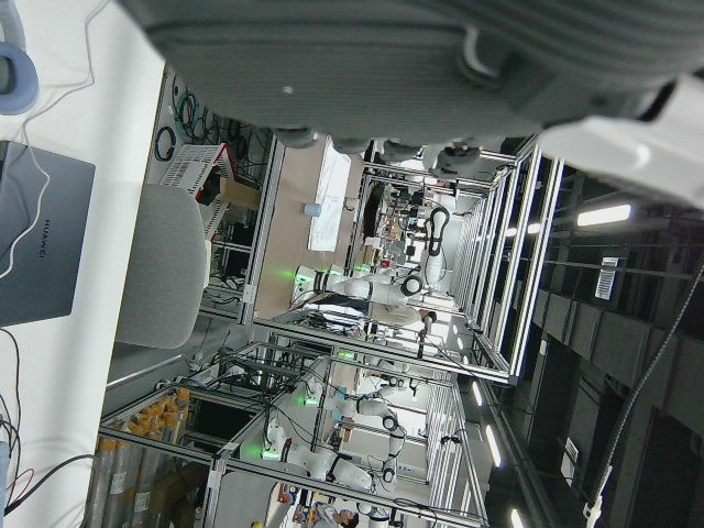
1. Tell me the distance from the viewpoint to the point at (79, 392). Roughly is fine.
101 cm.
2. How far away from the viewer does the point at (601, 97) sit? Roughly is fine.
9 cm.
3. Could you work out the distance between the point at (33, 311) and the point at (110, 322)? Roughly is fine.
15 cm.
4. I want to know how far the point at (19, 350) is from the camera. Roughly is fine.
92 cm.
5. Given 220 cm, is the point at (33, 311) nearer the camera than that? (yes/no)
Yes.
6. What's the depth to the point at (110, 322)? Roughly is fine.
104 cm.
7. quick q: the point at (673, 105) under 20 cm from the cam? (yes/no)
Yes.
